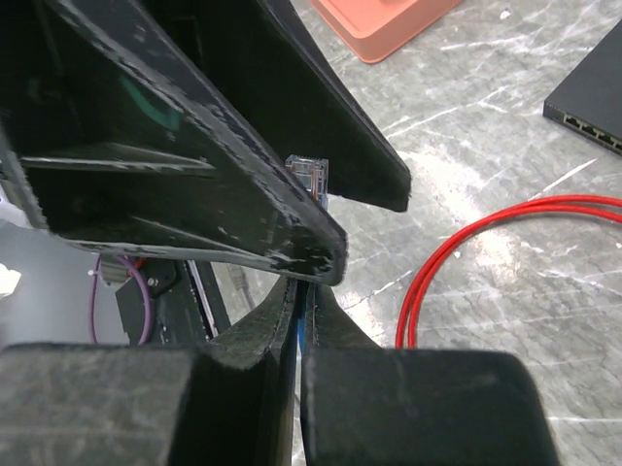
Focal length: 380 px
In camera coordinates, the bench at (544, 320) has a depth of 12.1 inches.
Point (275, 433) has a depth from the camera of 2.6 inches.
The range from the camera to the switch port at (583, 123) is 12.4 inches.
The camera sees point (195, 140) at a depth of 3.4 inches.
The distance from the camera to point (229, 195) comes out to 3.6 inches.
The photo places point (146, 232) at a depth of 4.2 inches.
